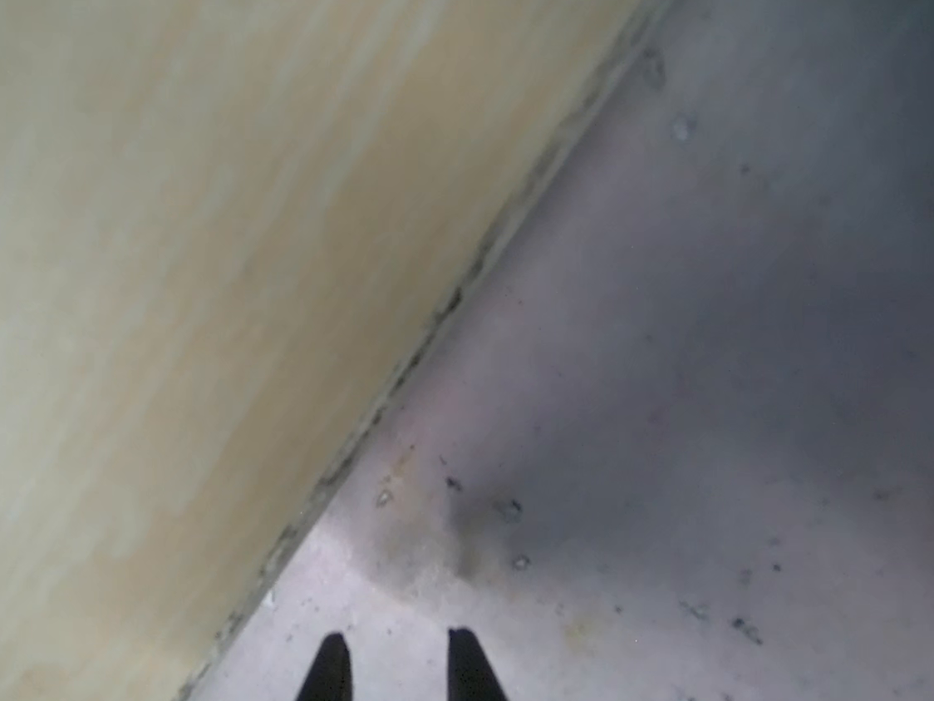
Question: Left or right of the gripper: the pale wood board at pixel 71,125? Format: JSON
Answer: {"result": "left"}

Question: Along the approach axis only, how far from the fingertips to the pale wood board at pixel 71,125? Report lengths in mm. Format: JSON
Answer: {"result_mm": 19}

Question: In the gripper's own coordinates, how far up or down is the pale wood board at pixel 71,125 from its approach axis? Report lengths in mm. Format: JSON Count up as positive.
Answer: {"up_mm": 77}

